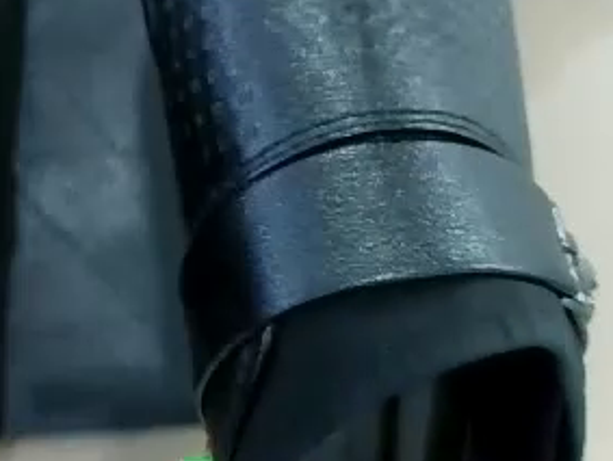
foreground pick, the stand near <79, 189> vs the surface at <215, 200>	The surface at <215, 200>
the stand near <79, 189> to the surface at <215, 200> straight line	7.3 in
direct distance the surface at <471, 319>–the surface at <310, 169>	1.2 in
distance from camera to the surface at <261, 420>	4.1 in
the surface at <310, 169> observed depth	4.4 in
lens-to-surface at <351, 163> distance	4.3 in
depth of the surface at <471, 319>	4.1 in
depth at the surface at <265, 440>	4.1 in
